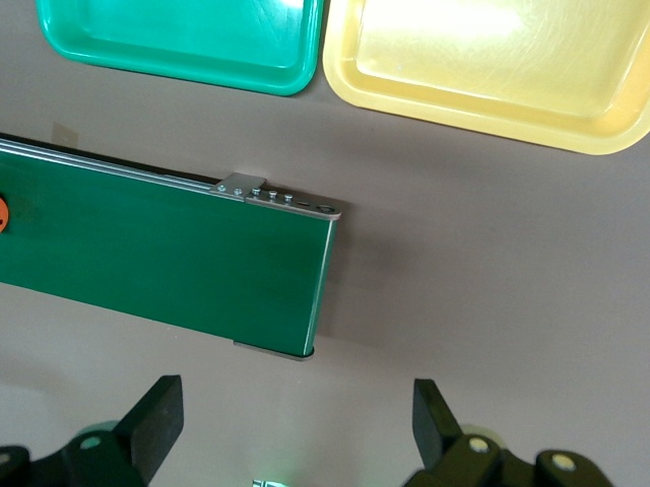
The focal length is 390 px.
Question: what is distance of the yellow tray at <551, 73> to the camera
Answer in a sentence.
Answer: I'd say 32.0 cm.

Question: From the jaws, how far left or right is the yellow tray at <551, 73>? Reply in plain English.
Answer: 19.7 cm to the right to line up with the yellow tray at <551, 73>.

